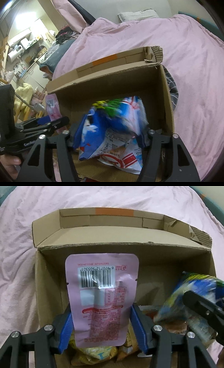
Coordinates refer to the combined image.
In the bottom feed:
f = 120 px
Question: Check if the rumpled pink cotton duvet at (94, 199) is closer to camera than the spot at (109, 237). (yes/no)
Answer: no

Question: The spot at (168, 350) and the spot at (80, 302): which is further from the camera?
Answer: the spot at (80, 302)

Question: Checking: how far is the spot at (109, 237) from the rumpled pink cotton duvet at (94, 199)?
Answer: roughly 393 millimetres

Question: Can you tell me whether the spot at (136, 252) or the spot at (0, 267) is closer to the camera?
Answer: the spot at (136, 252)

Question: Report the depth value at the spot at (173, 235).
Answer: roughly 219 millimetres

